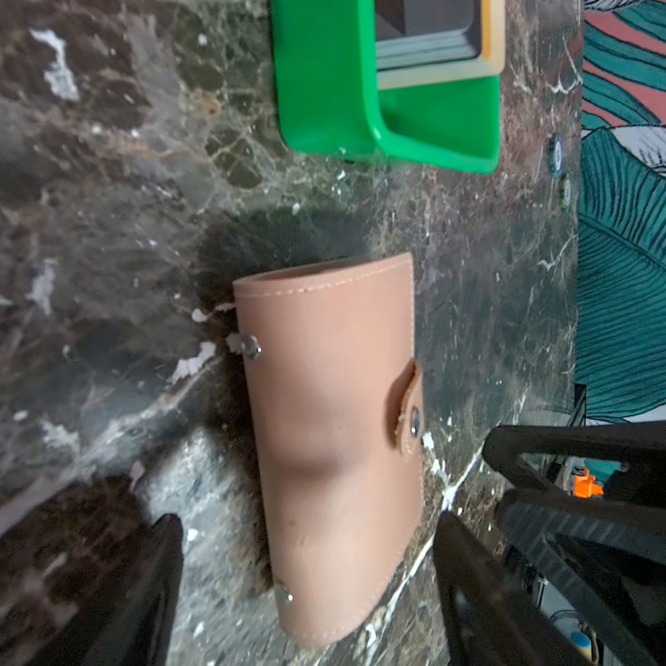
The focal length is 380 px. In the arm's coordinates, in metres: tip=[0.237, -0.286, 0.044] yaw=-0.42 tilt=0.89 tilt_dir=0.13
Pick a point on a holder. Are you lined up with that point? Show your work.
Holder: at (336, 446)
Where the gripper would land if lowered straight down: (224, 491)
Offset right in the picture ≈ 0.016 m
Offset up in the picture ≈ 0.016 m
Picture right, in the arm's axes = (cos(yaw), sin(yaw)) = (cos(-0.42), sin(-0.42)) = (0.913, -0.408)
Picture up, in the arm's axes = (-sin(yaw), cos(yaw)) = (0.408, 0.913)
Move = offset right × picture right + offset up × picture up = 0.016 × (0.913, -0.408) + 0.016 × (0.408, 0.913) = (0.021, 0.008) m
New position = tip + move = (0.237, -0.286) + (0.021, 0.008) = (0.258, -0.278) m
Distance to move = √(0.021² + 0.008²) = 0.022 m
Lined up (within 0.02 m)? 0.022 ≥ 0.02, so no
